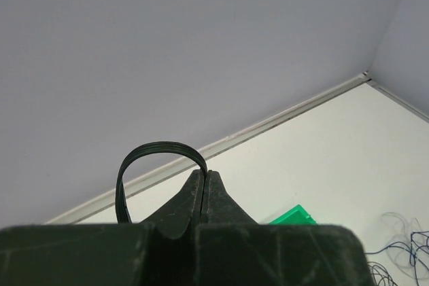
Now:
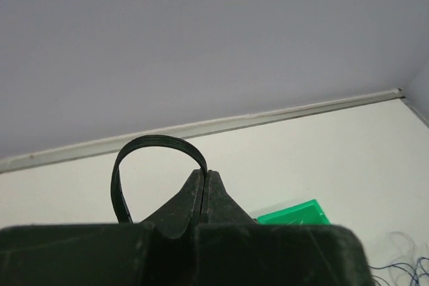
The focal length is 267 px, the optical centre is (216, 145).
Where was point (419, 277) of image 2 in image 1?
[416, 251]
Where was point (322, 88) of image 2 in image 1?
[290, 94]
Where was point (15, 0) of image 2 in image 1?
out of view
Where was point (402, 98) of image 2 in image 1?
[368, 82]
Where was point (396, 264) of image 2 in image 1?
[392, 244]
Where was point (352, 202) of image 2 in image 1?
[340, 195]
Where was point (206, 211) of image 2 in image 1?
on the gripper
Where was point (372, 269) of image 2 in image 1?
[369, 256]
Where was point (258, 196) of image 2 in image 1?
[251, 212]
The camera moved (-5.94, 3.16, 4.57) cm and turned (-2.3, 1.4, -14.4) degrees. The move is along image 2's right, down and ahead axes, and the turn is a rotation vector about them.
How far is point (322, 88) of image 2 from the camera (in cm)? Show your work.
Same point in image 1: (290, 94)
Lens distortion: small
With the camera's turn undone = (290, 94) rotated by (2.3, -1.4, 14.4) degrees = (295, 103)
Shift in x = 295 - 322 = -27 px
Pixels from centre = 295 - 216 = 79 px
Depth = (focal length * move right - pixels from centre * move ahead) / shift = (267 * (-5.94) - 79 * 4.57) / (-27) = (-1585.98 - 361.03) / (-27) = -1947.01 / (-27) = 72.1 cm
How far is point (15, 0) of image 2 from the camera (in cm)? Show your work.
Same point in image 1: out of view, so can't triangulate
Depth by eye ~ 33.2 cm
